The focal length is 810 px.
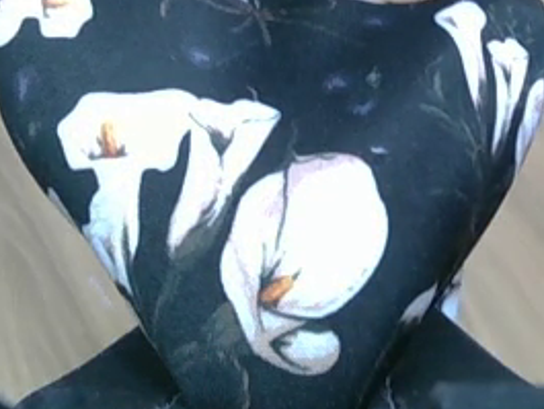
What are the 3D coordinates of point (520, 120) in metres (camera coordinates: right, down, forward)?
(0.031, -0.011, 0.098)

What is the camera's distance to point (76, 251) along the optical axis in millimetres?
479

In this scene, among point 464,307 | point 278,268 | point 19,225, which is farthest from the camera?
point 19,225

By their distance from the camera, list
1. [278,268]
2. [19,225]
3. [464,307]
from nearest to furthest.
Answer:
[278,268] < [464,307] < [19,225]

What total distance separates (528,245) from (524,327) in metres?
0.054

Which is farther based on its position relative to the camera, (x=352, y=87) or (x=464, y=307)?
(x=464, y=307)

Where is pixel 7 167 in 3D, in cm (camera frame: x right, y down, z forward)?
(-16.5, -2.4, 51.9)

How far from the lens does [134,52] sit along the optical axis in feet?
0.282

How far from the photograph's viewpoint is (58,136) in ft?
0.280

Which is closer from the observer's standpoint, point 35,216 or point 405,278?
point 405,278

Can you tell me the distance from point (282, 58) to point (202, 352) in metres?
0.034

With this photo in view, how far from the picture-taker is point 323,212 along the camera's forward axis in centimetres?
7.5

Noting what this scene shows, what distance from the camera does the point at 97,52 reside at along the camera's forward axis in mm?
86

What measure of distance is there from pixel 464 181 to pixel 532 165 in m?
0.436

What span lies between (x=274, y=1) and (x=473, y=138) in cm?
3.1

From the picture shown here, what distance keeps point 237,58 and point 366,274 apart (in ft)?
0.096

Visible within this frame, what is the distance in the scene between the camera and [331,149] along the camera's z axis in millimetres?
79

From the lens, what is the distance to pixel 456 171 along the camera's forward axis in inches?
3.31

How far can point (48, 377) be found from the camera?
0.434 m

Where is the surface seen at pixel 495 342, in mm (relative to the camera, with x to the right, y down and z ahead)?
(120, 73, 429)

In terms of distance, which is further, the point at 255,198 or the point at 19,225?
the point at 19,225

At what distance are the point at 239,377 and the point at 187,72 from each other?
3.2 cm

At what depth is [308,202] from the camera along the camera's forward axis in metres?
0.075
